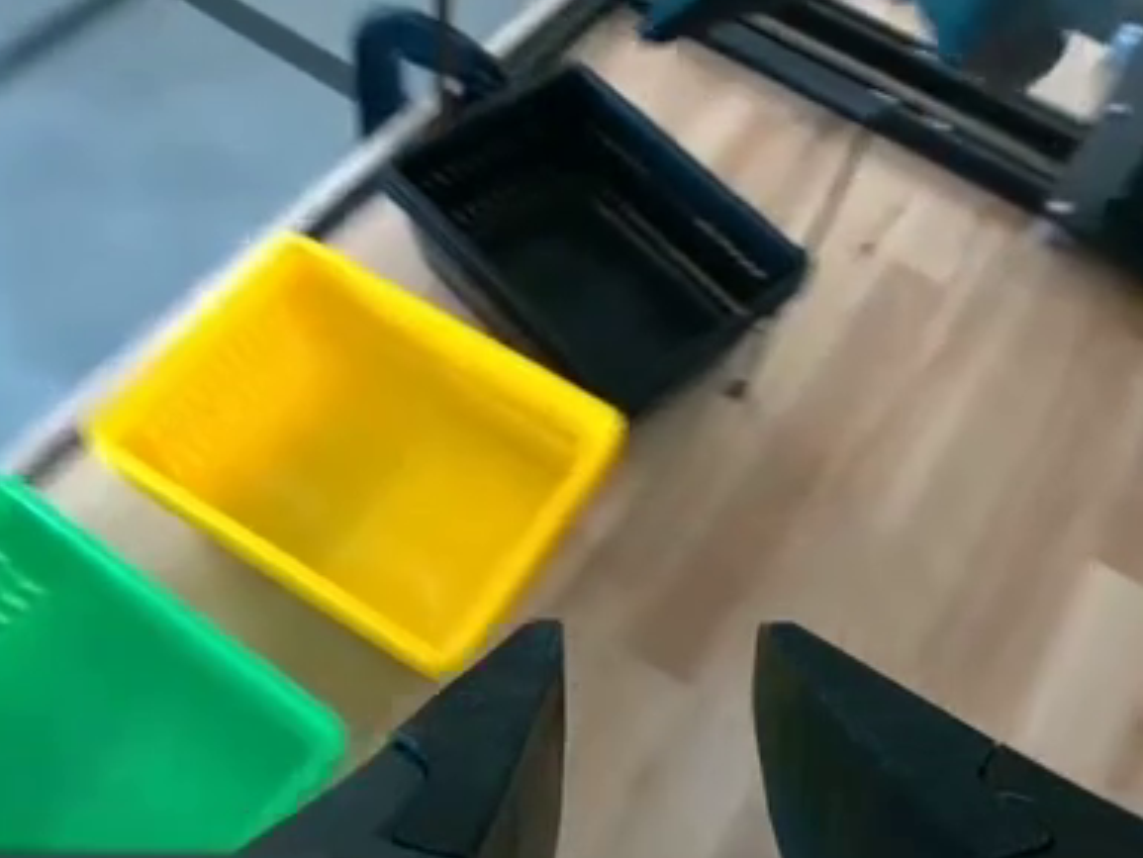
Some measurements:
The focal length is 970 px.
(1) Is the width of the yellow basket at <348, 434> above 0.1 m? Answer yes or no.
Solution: yes
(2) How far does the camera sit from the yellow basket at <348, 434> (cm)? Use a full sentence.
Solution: The yellow basket at <348, 434> appears at a camera distance of 40.6 cm.
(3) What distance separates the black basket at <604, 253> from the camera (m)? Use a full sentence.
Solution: The depth of the black basket at <604, 253> is 0.467 m.
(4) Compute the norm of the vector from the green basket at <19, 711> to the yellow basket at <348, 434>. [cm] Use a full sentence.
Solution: The distance separating the green basket at <19, 711> and the yellow basket at <348, 434> is roughly 15.9 cm.
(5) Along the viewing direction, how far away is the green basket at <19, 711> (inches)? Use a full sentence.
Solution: From the viewpoint of this photo, the green basket at <19, 711> is 13.5 in away.
